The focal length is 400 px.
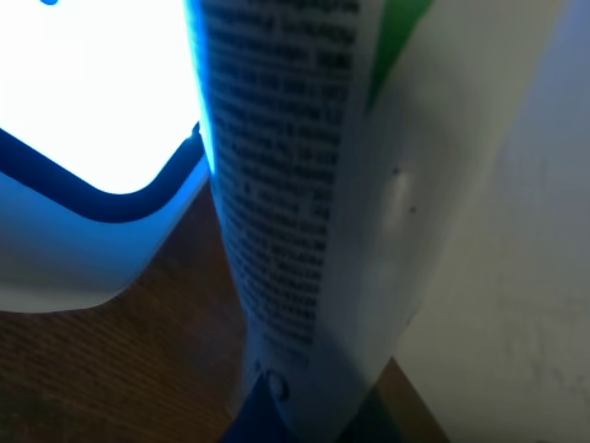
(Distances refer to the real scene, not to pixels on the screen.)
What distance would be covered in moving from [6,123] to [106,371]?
11.7cm

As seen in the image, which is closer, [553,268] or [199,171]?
[199,171]

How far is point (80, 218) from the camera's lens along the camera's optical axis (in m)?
0.090

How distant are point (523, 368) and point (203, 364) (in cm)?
26.6

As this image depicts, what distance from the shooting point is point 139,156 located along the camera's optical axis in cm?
9.8

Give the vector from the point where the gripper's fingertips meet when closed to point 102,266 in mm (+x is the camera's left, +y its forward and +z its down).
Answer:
(51, 4, -24)

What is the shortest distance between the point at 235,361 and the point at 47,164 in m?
0.169

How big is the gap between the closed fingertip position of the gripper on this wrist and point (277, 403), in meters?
0.030

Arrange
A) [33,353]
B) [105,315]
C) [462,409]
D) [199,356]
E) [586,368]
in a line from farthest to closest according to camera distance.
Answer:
[462,409], [586,368], [199,356], [105,315], [33,353]

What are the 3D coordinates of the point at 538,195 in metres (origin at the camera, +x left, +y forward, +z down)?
(-0.115, 0.181, -0.012)

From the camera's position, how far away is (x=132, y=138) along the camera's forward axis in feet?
0.317

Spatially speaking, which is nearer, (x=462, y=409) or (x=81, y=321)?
(x=81, y=321)

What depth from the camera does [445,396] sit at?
1.465 feet

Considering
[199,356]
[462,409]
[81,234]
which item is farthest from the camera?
[462,409]

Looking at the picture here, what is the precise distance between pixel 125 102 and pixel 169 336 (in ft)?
0.408

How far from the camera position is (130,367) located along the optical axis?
17.2 cm

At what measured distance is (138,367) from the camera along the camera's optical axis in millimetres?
174

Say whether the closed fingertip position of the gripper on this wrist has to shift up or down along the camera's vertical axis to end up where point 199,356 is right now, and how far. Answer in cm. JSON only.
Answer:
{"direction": "down", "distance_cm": 3.3}

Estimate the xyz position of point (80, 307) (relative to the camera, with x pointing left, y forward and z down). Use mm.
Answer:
(56, 106, 22)

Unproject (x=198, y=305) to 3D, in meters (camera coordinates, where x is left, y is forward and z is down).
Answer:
(0.048, 0.203, 0.042)

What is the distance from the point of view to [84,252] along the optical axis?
0.094m

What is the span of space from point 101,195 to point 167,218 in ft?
0.059

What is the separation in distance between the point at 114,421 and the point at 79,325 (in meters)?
0.044

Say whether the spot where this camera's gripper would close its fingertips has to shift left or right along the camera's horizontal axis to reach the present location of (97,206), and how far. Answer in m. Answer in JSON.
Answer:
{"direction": "left", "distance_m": 0.049}

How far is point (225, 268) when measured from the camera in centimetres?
21.8

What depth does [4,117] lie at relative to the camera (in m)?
0.077

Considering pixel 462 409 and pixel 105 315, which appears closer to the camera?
pixel 105 315
